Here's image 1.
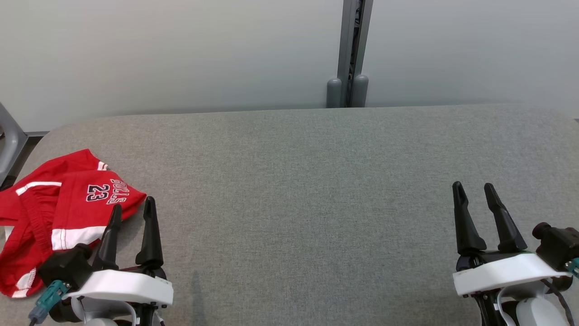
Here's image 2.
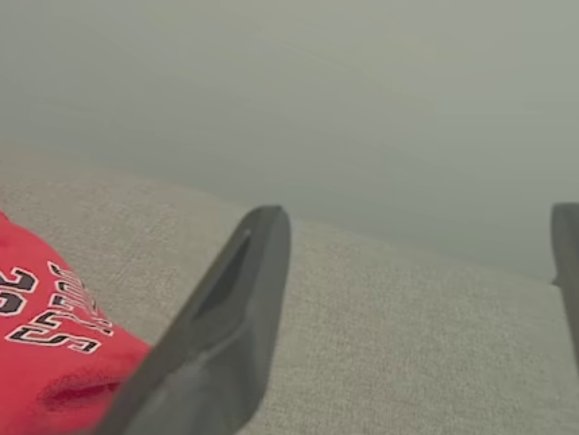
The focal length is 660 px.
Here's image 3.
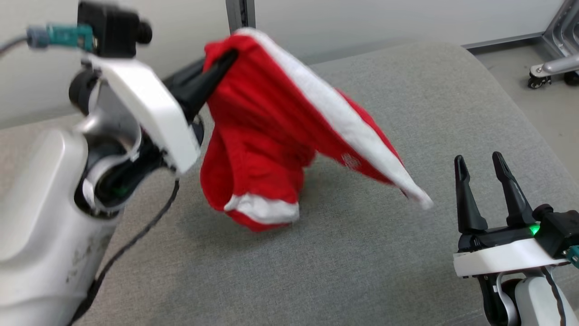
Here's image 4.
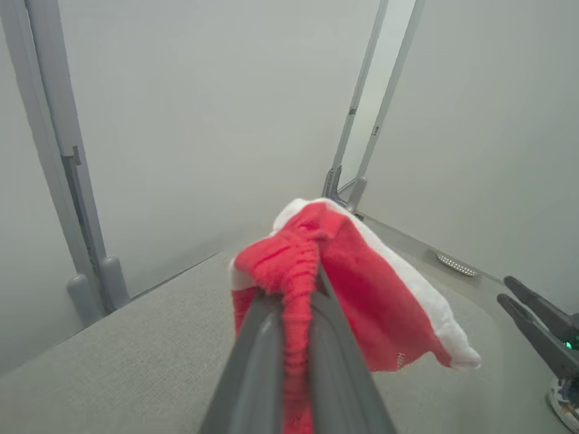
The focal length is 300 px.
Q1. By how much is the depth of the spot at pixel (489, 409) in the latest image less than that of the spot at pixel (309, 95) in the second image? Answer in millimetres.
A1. 349 mm

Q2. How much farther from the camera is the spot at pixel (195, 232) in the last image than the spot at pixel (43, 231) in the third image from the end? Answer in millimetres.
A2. 442 mm

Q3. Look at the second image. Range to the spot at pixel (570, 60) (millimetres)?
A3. 641 mm

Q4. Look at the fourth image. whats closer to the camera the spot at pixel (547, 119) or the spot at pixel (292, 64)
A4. the spot at pixel (547, 119)

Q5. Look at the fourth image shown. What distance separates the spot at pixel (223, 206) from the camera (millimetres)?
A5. 875 mm

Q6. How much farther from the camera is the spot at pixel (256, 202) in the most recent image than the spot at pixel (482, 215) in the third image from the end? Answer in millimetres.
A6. 262 mm

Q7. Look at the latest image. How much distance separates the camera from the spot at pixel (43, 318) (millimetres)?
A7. 569 mm

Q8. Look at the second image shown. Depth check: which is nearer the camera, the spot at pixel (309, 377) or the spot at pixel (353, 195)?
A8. the spot at pixel (309, 377)

